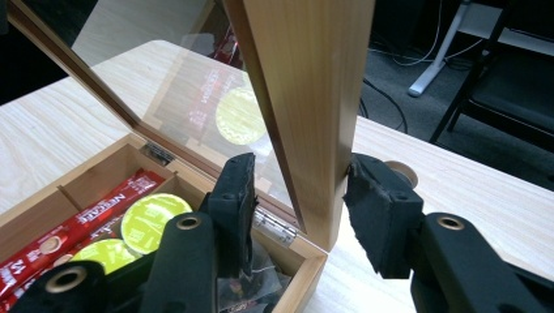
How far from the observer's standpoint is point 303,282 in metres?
0.194

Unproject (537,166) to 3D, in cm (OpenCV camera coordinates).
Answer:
(114.0, 4.4, 123.1)

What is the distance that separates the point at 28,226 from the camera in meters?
0.233

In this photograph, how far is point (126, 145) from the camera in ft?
0.918

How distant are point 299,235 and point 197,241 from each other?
6.49 inches

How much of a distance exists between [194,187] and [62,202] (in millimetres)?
118

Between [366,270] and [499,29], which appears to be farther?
[499,29]

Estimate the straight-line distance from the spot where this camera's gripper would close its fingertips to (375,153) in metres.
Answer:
0.299

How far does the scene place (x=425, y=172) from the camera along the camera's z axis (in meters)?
0.363

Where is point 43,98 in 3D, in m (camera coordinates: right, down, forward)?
(-0.370, -0.092, 0.448)

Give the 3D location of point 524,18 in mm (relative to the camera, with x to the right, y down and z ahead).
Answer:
(623, -345, 710)

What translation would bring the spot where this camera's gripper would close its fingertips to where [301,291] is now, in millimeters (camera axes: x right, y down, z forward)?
(8, 84, 77)

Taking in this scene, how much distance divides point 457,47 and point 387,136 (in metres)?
1.734

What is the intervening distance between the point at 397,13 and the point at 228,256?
6.022ft

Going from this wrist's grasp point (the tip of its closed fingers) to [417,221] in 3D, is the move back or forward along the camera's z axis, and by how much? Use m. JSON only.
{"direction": "back", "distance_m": 0.043}

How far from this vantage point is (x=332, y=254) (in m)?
0.285

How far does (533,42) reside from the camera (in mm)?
1436

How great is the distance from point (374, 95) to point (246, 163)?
1.606m

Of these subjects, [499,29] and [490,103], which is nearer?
[499,29]

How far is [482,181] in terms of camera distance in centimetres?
35.4

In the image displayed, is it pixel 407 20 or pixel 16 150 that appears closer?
pixel 16 150

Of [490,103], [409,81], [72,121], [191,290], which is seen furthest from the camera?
[409,81]

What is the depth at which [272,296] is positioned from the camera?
0.672 feet

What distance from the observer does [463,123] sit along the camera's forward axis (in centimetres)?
141.5

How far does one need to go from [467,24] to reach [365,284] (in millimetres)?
1789

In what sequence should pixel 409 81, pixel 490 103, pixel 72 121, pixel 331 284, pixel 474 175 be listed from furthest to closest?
pixel 409 81, pixel 490 103, pixel 72 121, pixel 474 175, pixel 331 284

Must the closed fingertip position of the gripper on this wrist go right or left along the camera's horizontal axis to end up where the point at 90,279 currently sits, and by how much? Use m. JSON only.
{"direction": "left", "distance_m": 0.045}
